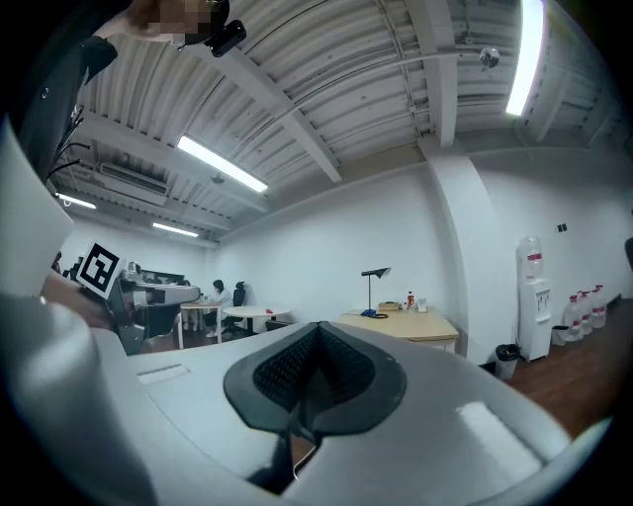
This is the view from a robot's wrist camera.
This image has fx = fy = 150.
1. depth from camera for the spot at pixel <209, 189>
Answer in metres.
2.654 metres
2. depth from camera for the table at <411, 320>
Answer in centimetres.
105.0 centimetres
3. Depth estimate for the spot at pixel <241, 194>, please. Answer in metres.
2.673 metres
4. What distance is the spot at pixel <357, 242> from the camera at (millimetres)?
2103 millimetres
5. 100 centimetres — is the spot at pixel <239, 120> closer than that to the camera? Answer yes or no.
no
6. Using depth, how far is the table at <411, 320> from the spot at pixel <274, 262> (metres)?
2.518 metres
